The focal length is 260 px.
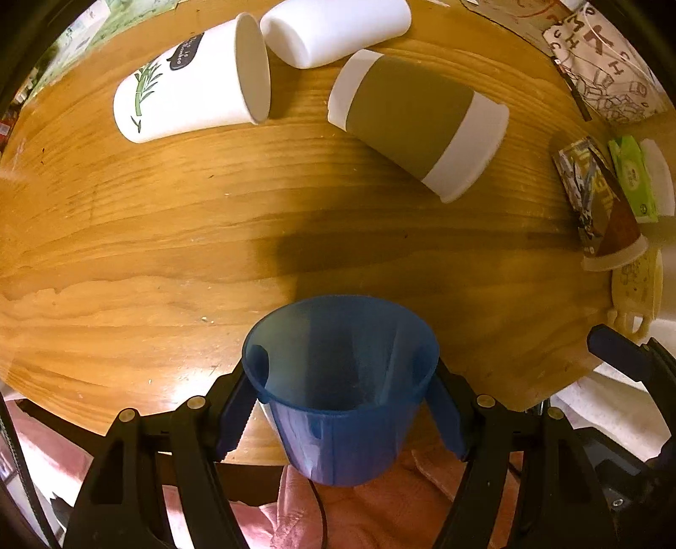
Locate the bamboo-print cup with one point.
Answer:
(190, 80)

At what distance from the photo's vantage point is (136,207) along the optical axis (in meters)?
0.131

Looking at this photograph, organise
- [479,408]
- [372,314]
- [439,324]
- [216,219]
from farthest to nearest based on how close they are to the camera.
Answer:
1. [439,324]
2. [216,219]
3. [372,314]
4. [479,408]

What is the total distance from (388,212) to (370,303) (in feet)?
0.211

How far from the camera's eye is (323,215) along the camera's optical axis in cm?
14.9

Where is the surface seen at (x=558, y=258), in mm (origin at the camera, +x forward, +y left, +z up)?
(179, -208, 23)

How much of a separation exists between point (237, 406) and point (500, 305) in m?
0.186

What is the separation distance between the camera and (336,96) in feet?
0.351

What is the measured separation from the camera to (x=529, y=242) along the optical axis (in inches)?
6.78

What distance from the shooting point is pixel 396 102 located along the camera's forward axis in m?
0.100

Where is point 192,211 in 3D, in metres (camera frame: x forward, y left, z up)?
(0.138, 0.090, 0.044)

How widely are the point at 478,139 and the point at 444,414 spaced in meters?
0.117

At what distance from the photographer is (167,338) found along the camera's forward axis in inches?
5.56

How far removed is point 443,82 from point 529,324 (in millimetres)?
196

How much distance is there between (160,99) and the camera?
0.270ft

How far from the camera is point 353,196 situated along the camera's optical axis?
151 millimetres

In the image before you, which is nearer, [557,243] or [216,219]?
[216,219]

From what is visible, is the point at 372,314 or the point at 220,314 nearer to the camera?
the point at 372,314

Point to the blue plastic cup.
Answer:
(340,392)
